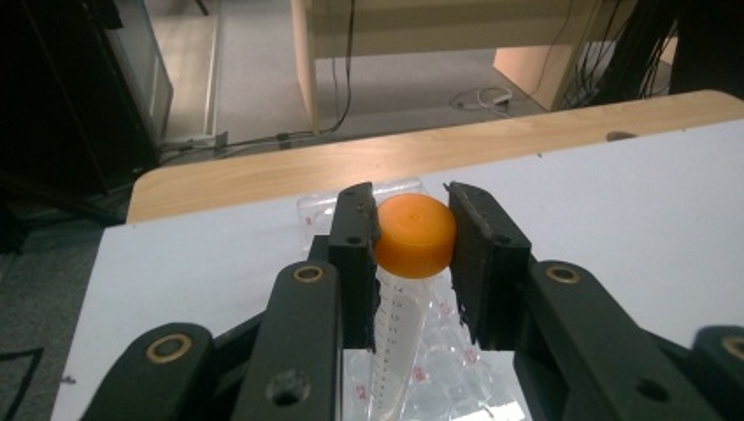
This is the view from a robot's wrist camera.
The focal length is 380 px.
<question>will need to grip the orange cap, how wide is it
Use centimeters. Round it.</question>
<answer>~2 cm</answer>
<question>Now find how far the test tube at (414, 246) is from the orange cap at (416, 220). Use centimeters. Round it.</question>
<answer>~1 cm</answer>
<question>Find the depth of the orange cap. Use centimeters. Round it.</question>
<answer>~10 cm</answer>
